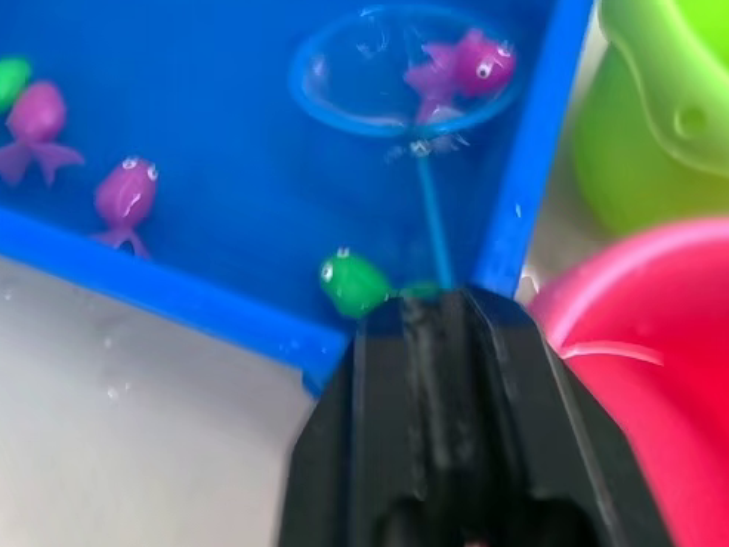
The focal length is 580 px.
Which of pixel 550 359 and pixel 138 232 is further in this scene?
pixel 138 232

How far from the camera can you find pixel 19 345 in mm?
190

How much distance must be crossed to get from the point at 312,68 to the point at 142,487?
14.5cm

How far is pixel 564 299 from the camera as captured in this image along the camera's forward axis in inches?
4.27

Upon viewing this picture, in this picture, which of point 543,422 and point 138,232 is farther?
point 138,232

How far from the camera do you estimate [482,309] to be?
7.5cm

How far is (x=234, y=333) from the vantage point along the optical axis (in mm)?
124

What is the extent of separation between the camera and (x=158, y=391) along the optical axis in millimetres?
184

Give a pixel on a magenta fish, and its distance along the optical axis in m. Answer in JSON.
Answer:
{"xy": [462, 67], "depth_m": 0.191}

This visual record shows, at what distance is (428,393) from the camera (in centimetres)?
6.8

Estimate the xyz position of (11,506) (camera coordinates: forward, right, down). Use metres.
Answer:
(0.175, -0.102, 0.068)

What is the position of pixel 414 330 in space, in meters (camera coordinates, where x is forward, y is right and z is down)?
(0.076, 0.007, 0.007)

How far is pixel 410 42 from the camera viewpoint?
20.5cm

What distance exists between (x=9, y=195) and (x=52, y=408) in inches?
2.90

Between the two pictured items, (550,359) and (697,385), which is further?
(697,385)

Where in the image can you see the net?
(401, 76)

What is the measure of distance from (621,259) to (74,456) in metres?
0.164

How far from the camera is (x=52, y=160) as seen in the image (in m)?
0.199
